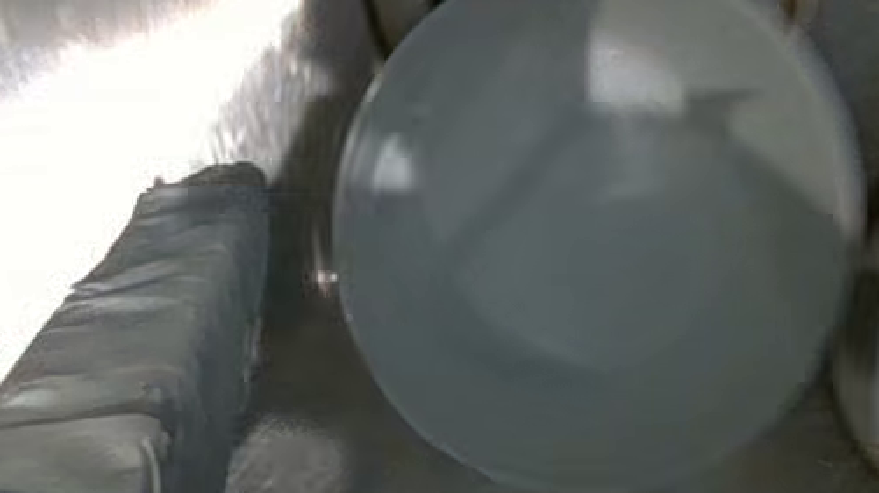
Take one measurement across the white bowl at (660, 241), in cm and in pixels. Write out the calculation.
Real span ~ 12.8 cm
Opposite edges: (343, 162), (843, 287)
Span in the image = sqrt((843 - 343)**2 + (287 - 162)**2) = 515 px
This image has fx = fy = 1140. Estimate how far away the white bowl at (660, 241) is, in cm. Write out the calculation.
Distance = focal length * real span / span in the image = 1140 * 12.8 / 515 = 28.3 cm
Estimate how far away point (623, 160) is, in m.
0.286
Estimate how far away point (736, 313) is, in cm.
28.8
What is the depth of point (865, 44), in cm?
30.6
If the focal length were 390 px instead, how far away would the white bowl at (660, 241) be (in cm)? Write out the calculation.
Distance = focal length * real span / span in the image = 390 * 12.8 / 515 = 9.7 cm
